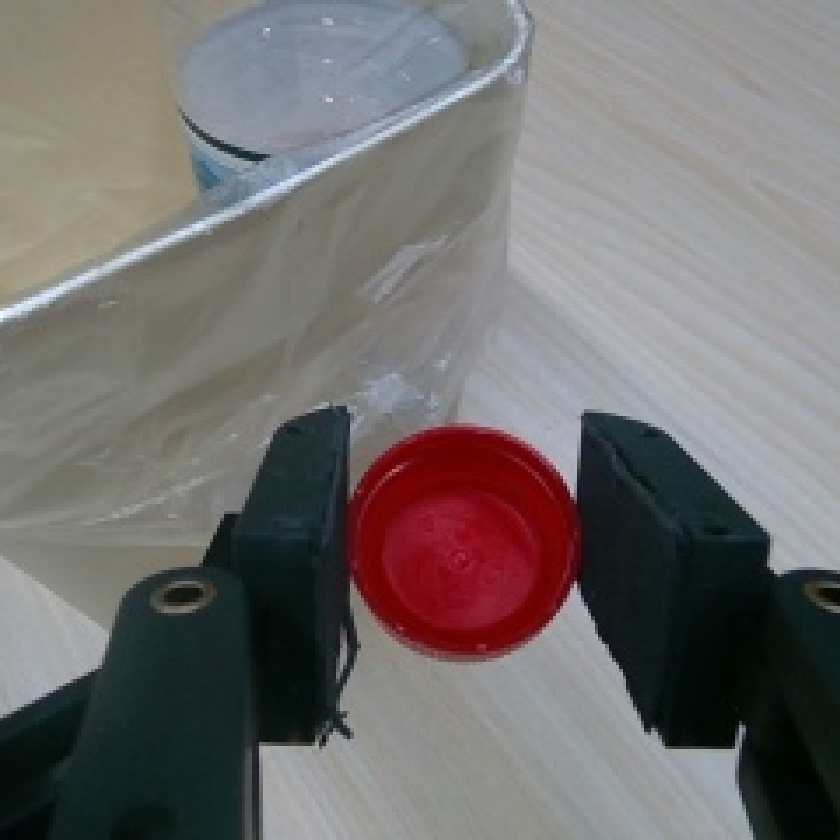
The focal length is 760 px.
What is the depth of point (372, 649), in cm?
22.7
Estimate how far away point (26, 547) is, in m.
0.16
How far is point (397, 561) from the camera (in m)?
0.10
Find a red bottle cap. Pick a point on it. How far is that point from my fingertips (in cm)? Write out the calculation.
Where the fingertips would meet: pixel (457, 463), depth ≈ 11.2 cm
Red bottle cap: pixel (463, 565), depth ≈ 9.8 cm
Ahead = object depth - fingertip depth = 9.8 - 11.2 = -1.4 cm
Right of the fingertips ≈ 0.0 cm
Down from the fingertips ≈ 1.2 cm
Straight-line distance = √(ahead² + right² + down²) = √((-1.4)² + 0.0² + 1.2²) = 1.8 cm
